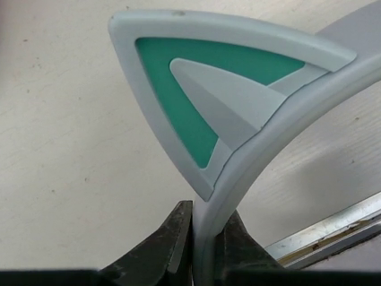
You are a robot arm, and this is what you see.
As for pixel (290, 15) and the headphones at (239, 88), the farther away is pixel (290, 15).
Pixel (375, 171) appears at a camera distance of 30.1 cm.
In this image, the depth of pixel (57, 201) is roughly 33.7 cm.
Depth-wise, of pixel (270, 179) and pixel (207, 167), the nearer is pixel (207, 167).
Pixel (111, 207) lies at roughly 33.2 cm from the camera.
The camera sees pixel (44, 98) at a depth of 33.0 cm.
